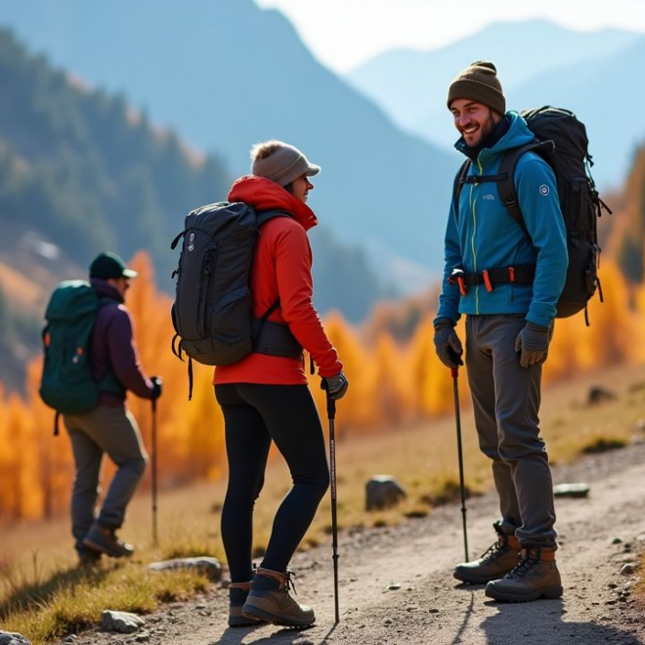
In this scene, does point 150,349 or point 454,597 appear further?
point 150,349

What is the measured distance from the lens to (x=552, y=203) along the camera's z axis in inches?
458

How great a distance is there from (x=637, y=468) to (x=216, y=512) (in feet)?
21.3

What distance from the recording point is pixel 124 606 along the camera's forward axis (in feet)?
43.6

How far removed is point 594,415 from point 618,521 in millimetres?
20248

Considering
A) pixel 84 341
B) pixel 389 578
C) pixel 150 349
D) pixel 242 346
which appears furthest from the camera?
pixel 150 349

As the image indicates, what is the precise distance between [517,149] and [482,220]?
50 cm

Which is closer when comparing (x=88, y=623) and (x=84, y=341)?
(x=88, y=623)

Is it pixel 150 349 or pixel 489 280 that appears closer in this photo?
pixel 489 280

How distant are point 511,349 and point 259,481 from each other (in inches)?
65.9

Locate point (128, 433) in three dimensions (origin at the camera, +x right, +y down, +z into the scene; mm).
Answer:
(-1723, 985, 18078)

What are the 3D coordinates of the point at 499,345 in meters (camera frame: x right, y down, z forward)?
(1.05, 0.14, 12.06)

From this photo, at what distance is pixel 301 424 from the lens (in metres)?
11.3

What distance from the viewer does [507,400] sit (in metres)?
12.0

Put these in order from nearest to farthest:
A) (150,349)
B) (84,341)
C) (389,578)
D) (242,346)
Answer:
(242,346)
(389,578)
(84,341)
(150,349)

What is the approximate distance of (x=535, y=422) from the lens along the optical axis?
39.8ft

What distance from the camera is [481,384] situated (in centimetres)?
1274

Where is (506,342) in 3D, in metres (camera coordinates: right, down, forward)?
(1.09, 0.12, 12.00)

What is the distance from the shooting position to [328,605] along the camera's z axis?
13.1 m

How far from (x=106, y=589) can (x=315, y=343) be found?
3665 millimetres

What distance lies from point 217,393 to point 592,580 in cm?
266

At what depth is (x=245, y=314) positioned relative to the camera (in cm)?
1115

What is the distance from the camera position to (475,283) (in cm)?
1239
